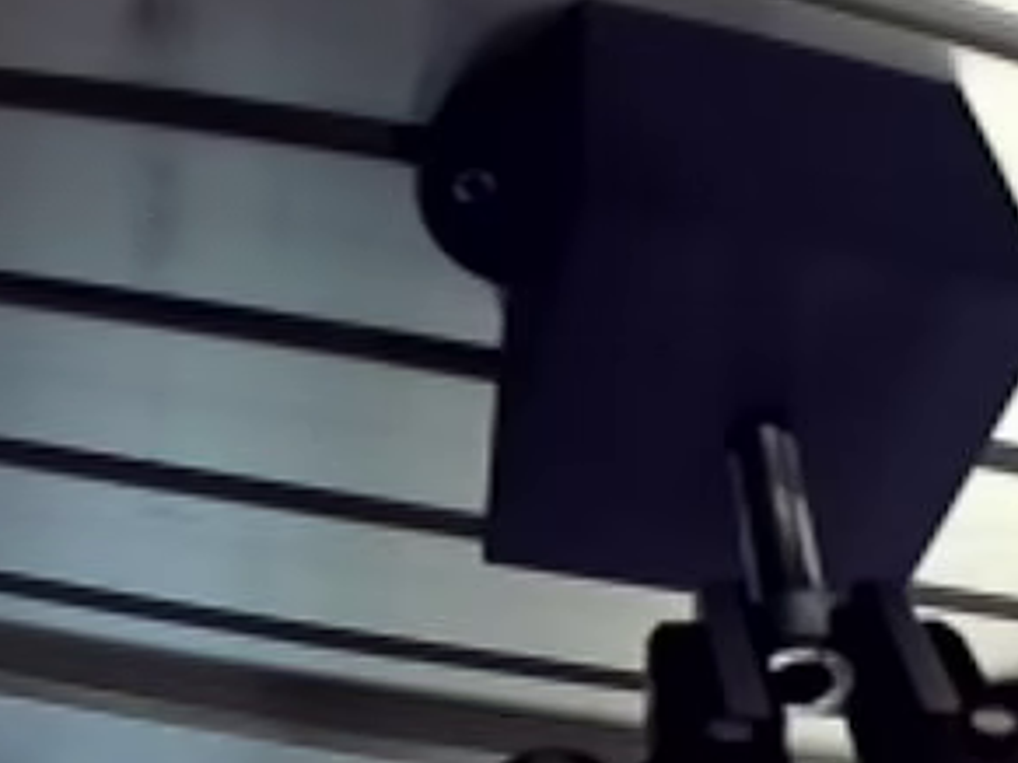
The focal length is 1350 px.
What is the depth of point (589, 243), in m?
0.18
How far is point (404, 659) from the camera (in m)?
0.36
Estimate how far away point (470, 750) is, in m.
0.37
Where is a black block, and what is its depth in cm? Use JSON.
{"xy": [739, 271], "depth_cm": 18.7}
